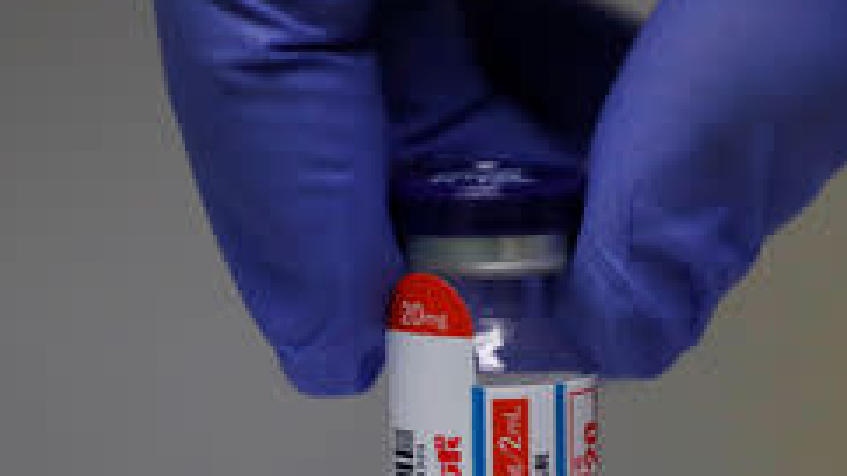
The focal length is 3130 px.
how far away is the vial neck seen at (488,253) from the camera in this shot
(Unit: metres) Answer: 0.247 m from the camera.
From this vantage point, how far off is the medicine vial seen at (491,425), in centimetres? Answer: Approximately 24.6 cm.
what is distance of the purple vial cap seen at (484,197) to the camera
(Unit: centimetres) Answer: Depth: 24.5 cm.
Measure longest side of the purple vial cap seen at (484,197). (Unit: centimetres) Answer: Around 1.5 cm long.
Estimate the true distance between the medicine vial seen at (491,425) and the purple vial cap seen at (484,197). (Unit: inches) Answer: Somewhere around 0.7 in.
